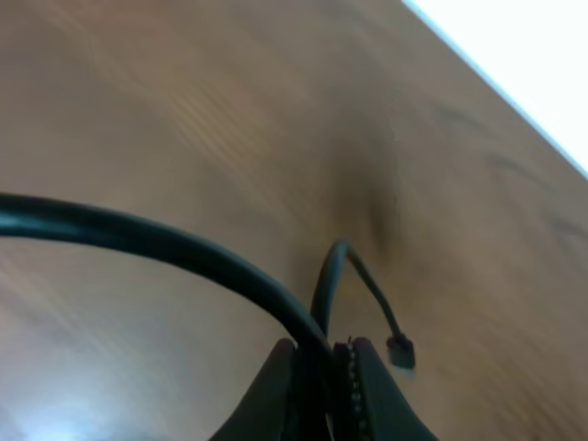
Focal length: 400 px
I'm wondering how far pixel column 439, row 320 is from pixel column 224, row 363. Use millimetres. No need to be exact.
215

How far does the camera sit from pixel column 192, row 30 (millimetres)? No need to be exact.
426

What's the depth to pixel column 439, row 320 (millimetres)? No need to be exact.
397

